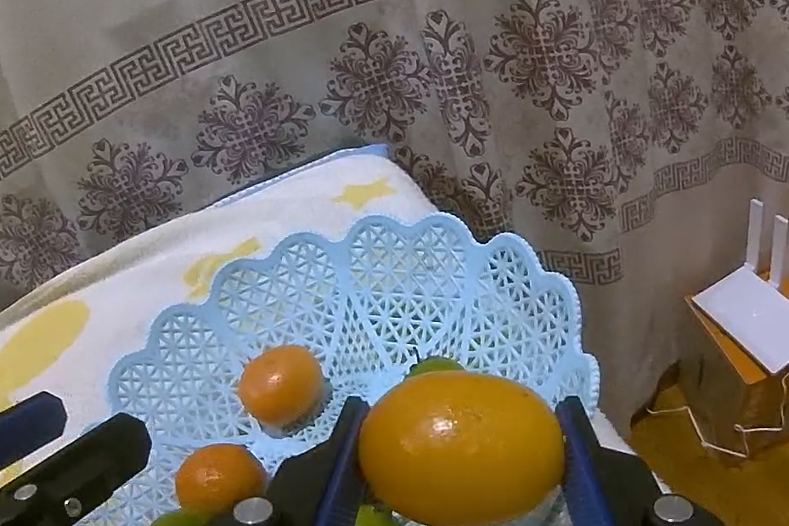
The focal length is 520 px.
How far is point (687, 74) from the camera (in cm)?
69.1
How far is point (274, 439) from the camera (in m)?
0.229
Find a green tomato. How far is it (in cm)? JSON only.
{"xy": [169, 519], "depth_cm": 14.7}
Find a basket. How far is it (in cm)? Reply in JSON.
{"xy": [386, 296], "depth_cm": 26.1}
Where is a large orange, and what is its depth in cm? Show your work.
Location: (457, 450)
Opposite edges: (358, 449), (562, 449)
Size in pixels = 562 - 358 = 204 px
Physical size ≈ 4.1 cm
Depth = focal length · physical size / size in pixels = 520 · 4.1 / 204 = 10.5 cm
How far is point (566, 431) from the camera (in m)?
0.105
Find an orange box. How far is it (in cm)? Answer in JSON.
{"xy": [730, 393], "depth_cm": 78.3}
